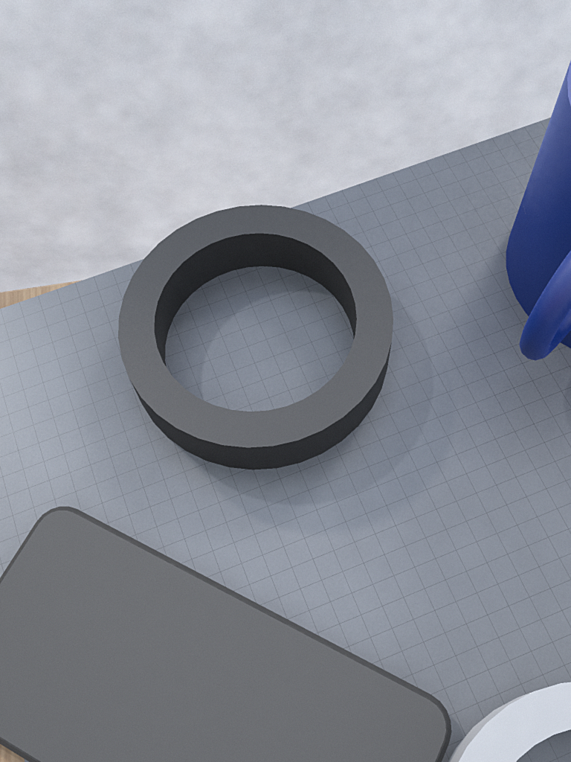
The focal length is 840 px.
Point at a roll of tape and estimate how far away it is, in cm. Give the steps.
Location: (236, 250)
Endpoints: (118, 326), (390, 347)
Apparent span = √((390 − 118)² + (347 − 326)²) = 273 px
Real span ≈ 10.2 cm
Depth = focal length × real span / apparent span = 840 × 10.2 / 273 = 31.4 cm
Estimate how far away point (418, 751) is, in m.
0.266
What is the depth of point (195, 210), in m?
0.823
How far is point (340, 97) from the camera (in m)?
0.713
